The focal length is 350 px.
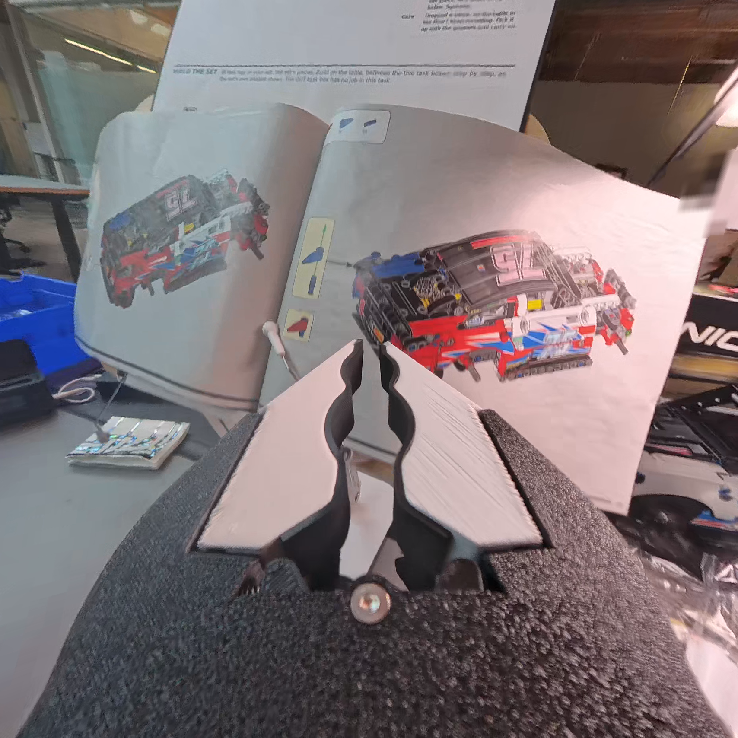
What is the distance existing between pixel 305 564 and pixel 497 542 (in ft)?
0.125

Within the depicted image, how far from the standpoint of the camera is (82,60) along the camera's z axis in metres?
4.373

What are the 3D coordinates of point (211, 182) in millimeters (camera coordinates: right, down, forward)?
(-104, -124, 238)

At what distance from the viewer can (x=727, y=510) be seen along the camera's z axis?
286 mm

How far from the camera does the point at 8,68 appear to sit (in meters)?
4.626

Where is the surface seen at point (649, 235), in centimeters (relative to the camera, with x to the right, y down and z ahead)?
(16.6, -7.8, 20.5)

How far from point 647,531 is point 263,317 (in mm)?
407

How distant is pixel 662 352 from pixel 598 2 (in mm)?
3967

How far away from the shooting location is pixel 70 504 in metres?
0.353

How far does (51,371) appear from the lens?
0.563m

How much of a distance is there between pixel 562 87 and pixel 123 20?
4.794 meters

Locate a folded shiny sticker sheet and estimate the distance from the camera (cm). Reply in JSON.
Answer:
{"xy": [130, 440], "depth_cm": 42.8}

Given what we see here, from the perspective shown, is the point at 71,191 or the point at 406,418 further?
the point at 71,191

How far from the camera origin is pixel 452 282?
0.637 feet

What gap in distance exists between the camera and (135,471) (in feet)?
1.310

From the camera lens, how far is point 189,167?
252 millimetres

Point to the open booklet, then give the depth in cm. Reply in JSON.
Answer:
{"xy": [475, 279], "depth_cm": 19.4}

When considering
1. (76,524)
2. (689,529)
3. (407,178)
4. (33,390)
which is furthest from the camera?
(33,390)

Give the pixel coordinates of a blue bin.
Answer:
[13, 306]

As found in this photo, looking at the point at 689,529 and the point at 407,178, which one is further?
the point at 689,529
